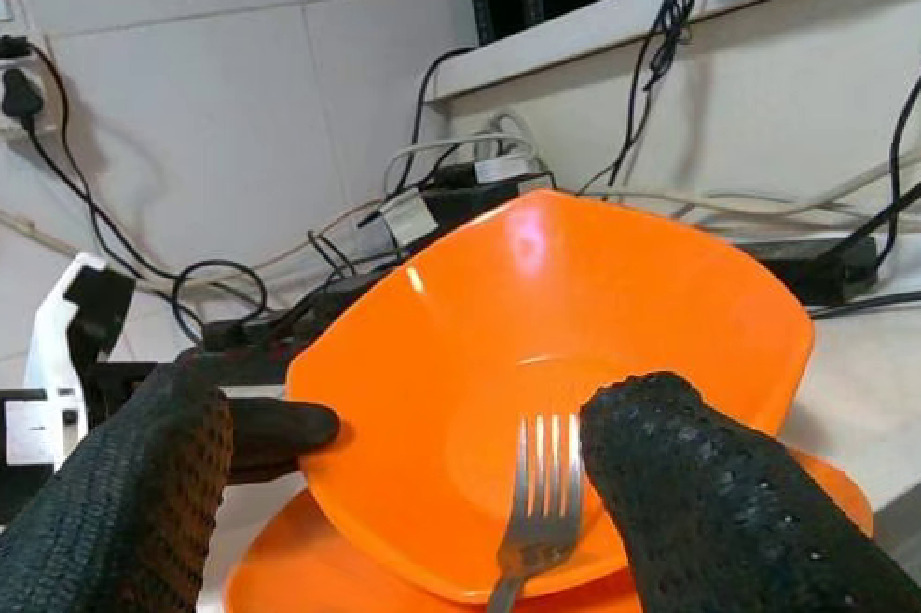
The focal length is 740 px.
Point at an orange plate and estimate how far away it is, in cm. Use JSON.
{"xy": [560, 295], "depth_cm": 34.6}
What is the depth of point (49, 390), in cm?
26.8
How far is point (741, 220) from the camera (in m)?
0.581
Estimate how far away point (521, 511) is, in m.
0.275
